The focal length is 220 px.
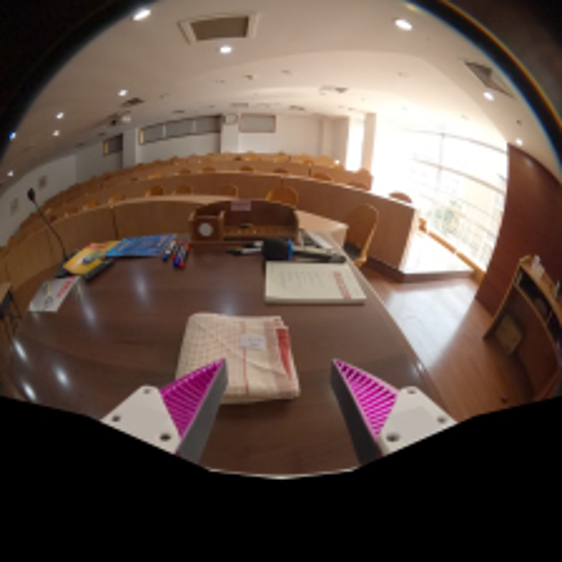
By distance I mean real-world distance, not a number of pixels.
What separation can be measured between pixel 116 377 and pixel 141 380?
62 millimetres

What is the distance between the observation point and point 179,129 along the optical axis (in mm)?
5329

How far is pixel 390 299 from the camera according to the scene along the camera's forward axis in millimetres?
2265

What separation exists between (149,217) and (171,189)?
49.97 inches

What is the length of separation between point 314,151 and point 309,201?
15.772ft

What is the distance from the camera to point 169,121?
5.063 metres

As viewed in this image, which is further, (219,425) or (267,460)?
(219,425)

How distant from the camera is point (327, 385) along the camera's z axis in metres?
0.336

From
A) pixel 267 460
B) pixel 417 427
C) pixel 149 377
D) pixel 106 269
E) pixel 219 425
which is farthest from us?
pixel 106 269

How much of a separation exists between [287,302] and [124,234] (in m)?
3.006

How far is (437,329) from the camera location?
183.7cm

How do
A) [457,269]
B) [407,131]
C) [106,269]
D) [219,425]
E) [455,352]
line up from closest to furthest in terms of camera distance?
[219,425] → [106,269] → [455,352] → [457,269] → [407,131]

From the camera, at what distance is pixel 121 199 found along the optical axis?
3071mm

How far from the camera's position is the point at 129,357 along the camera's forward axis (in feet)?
1.102

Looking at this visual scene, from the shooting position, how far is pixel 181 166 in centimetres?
410.5

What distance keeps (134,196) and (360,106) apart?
5.142 metres

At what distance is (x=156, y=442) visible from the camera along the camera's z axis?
5.4 cm

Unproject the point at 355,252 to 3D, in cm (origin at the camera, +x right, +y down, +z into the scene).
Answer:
(76.4, -29.1, 218.2)

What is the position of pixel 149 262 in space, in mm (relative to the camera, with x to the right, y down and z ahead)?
(-452, -62, 654)

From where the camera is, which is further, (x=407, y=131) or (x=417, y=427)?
(x=407, y=131)

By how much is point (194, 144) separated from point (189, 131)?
52.6 cm

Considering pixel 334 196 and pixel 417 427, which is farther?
pixel 334 196

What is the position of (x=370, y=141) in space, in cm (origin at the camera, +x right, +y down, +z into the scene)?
(224.9, -350.8, 440.5)
